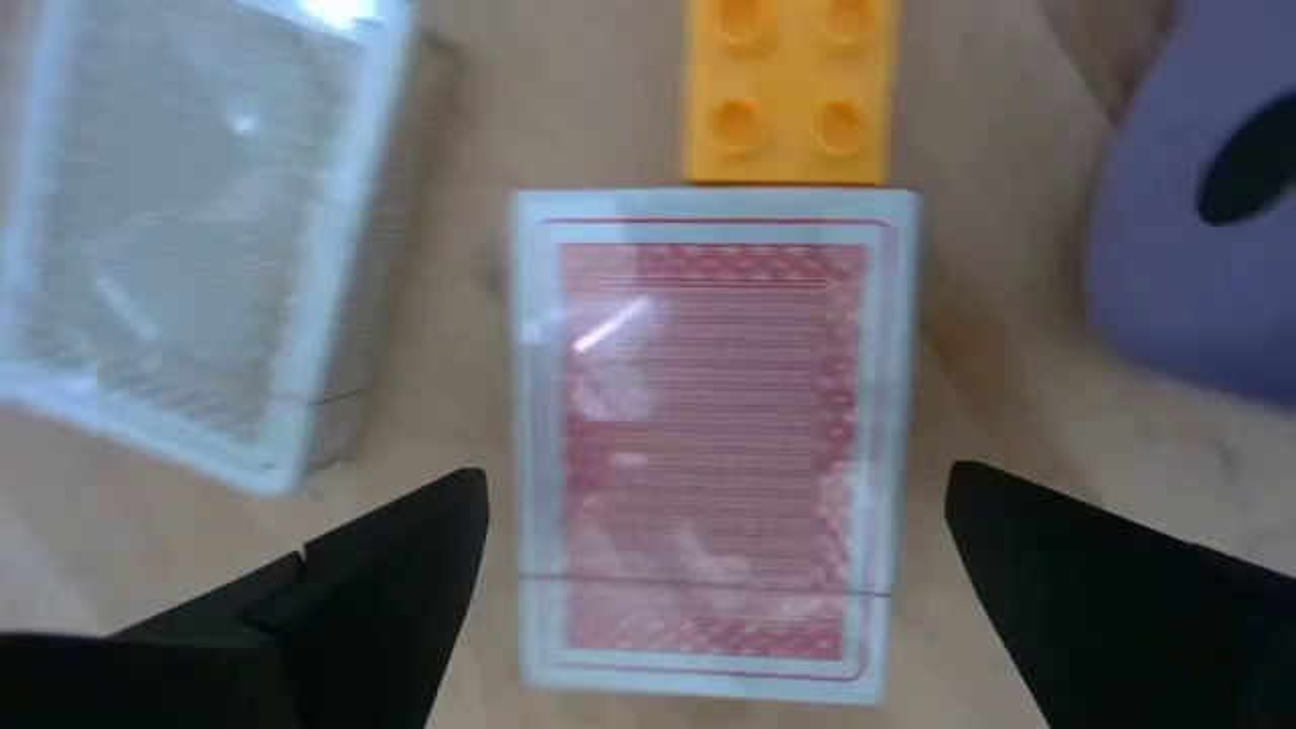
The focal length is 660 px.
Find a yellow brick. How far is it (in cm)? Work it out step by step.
Position in the image: (786, 92)
Edge pixels: (683, 93), (894, 93)
Size in the image = 894 - 683 = 211 px
Actual size ≈ 3.3 cm
Distance = focal length * actual size / size in the image = 660 * 3.3 / 211 = 10.3 cm
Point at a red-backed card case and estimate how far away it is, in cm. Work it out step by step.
Position in the image: (705, 438)
Edge pixels: (517, 446), (904, 446)
Size in the image = 904 - 517 = 387 px
Actual size ≈ 6.7 cm
Distance = focal length * actual size / size in the image = 660 * 6.7 / 387 = 11.4 cm
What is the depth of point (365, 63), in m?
0.11
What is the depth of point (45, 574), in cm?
15.2
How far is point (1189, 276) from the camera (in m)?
0.08
